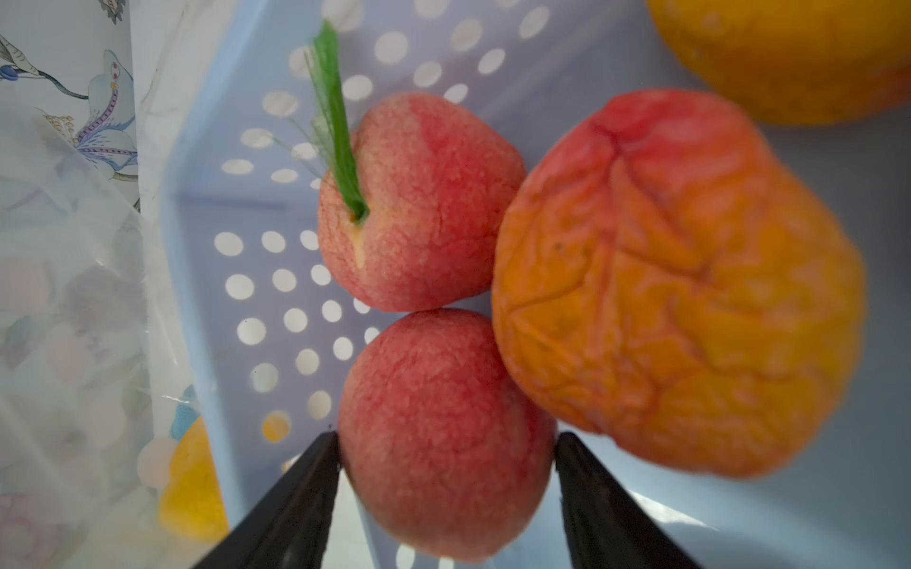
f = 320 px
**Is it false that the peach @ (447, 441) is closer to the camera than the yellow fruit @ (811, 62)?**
Yes

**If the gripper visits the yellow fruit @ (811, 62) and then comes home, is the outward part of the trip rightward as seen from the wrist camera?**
Yes

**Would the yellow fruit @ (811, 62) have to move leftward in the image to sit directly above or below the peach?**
Yes

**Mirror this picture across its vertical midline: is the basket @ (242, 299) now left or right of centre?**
Right

